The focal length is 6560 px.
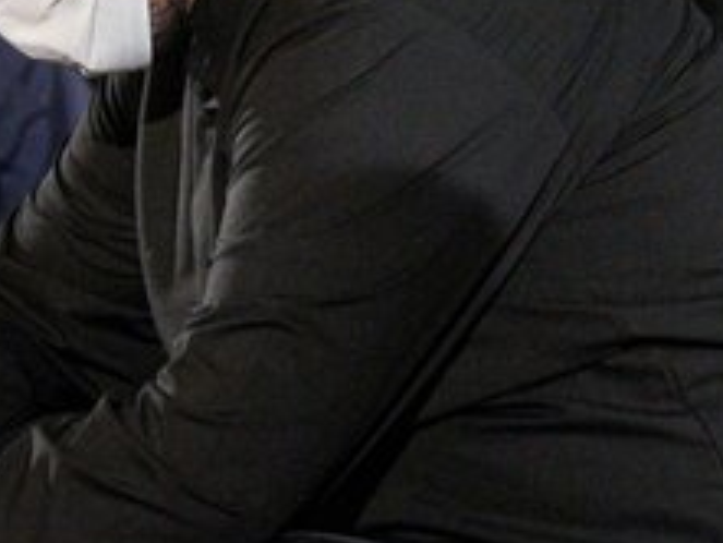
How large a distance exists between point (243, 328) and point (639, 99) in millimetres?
331

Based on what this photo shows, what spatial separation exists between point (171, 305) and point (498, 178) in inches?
18.7

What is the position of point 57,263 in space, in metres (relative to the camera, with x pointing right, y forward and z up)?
(-0.20, 4.40, 0.01)

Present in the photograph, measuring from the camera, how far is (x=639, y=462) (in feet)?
12.5

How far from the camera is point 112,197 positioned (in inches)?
171

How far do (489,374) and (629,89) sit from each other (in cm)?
19

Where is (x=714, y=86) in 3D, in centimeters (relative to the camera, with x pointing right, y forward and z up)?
(21, 392, 11)

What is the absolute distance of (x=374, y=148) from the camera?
362 cm

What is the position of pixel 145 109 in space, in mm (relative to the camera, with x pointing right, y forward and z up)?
(-138, 4180, 103)

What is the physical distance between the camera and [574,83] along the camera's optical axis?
12.3ft

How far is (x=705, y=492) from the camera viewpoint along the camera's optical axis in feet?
12.5

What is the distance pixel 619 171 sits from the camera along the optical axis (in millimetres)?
3817

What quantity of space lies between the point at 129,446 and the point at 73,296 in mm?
736

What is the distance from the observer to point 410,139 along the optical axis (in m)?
3.63

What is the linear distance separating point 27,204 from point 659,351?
80 cm

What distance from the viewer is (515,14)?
373cm

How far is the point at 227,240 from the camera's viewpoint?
369 cm

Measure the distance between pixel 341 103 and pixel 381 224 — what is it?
79mm
